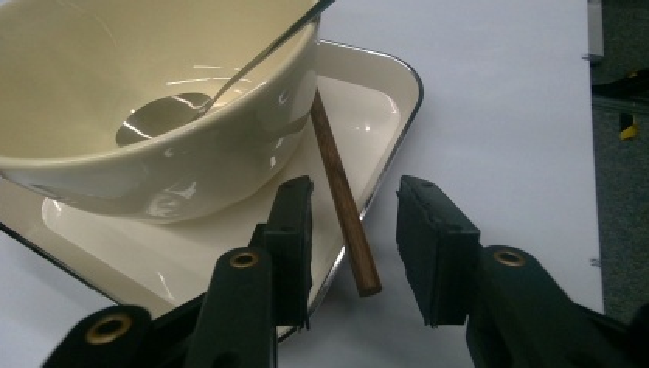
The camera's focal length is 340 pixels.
Give the depth of point <183, 208> relative to the camera. A rough figure will do. Don't use digits.
Answer:
Eleven centimetres
With point <590, 256> as zero, what's the depth of point <621, 42>? A rough figure will do. Don't use digits.
Answer:
One hundred nine centimetres
Is point <247, 126> out past 5 centimetres from the camera? True or false?
Answer:
True
How do point <387, 160> and point <146, 162> compare, which is closer to the camera?
Answer:
Point <146, 162>
So how far is point <590, 256> from point <247, 126>? A rough figure will do. Don't use digits.
Answer:
Thirteen centimetres
Depth estimate for point <511, 239>, please. A rough figure will do. Don't use digits.
Answer:
Thirteen centimetres
